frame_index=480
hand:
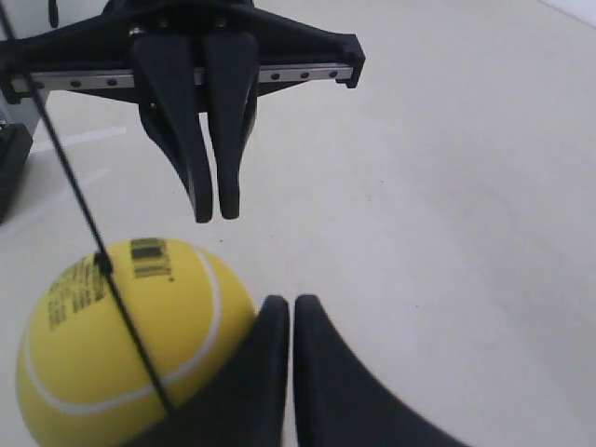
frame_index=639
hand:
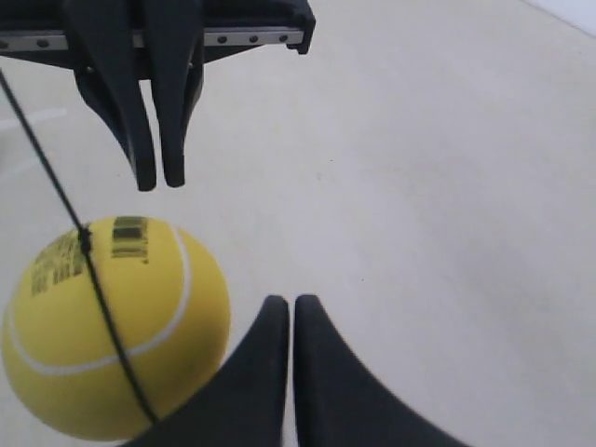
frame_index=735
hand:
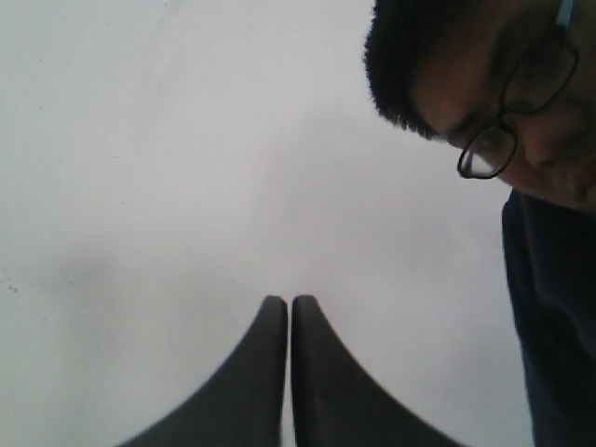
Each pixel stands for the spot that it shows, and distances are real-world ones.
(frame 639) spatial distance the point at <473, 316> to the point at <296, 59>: 38.7 centimeters
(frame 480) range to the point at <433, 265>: 33.3 centimeters
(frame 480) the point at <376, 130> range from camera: 48.0 centimeters
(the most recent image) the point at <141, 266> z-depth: 69.1 centimeters
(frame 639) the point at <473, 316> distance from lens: 28.7 centimeters
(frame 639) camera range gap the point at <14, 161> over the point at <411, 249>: 9.6 centimeters
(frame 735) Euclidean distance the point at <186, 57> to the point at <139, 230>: 26.5 centimeters
